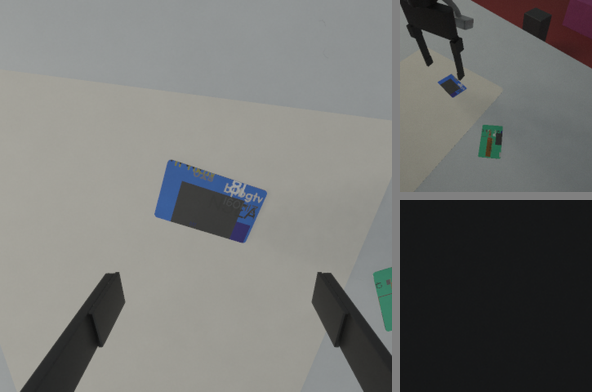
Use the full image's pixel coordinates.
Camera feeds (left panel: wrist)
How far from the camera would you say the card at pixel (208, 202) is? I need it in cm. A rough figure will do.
Depth: 18 cm.
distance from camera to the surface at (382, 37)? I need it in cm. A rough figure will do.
Maybe 13 cm.
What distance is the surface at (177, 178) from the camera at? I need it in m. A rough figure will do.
That's 0.18 m.
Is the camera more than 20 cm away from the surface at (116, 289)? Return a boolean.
false
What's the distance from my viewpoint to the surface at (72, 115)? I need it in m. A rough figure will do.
0.17 m from the camera.
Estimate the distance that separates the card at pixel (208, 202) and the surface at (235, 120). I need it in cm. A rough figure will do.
It comes to 7 cm.
